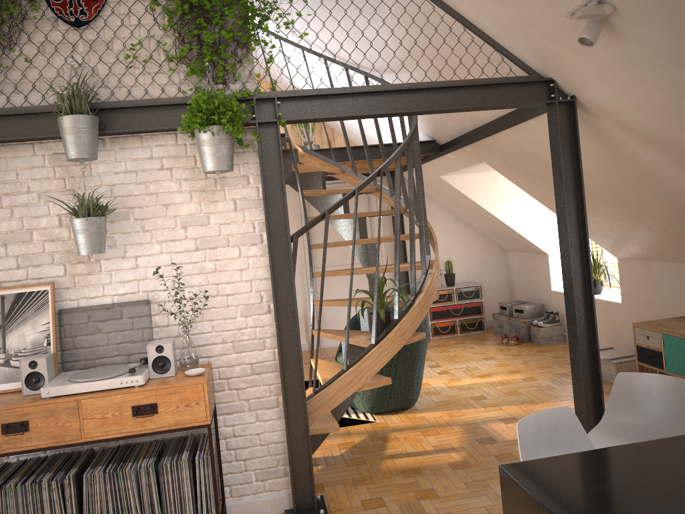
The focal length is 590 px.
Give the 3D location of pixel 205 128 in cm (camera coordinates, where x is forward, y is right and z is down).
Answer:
(325, -75, -56)

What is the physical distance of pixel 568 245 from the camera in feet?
12.5

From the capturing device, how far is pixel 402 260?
27.9ft

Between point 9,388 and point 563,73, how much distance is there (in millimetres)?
3703

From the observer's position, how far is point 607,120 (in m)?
3.84

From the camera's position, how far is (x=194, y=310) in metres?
3.39

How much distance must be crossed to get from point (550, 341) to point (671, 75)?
188 inches

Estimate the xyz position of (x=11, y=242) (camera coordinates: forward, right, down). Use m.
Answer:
(3.38, -1.89, 0.06)

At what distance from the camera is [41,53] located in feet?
11.2

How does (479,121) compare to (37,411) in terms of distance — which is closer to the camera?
(37,411)

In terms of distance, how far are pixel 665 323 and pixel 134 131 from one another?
4.35 metres

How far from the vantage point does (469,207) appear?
309 inches

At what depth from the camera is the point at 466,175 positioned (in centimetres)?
743

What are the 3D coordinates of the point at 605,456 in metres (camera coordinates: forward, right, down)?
(1.80, 0.80, 0.68)

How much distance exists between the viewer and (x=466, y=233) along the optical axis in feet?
28.7

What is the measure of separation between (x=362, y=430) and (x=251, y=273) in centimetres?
203

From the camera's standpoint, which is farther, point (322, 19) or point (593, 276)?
point (593, 276)

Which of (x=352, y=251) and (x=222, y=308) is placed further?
(x=352, y=251)

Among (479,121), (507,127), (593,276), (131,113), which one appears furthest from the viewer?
(593,276)

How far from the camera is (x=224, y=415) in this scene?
356cm

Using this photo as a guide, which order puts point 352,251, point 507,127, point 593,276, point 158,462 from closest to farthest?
point 158,462
point 352,251
point 507,127
point 593,276

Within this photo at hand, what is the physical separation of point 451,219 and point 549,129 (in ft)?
15.9

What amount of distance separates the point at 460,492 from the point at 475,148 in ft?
10.7
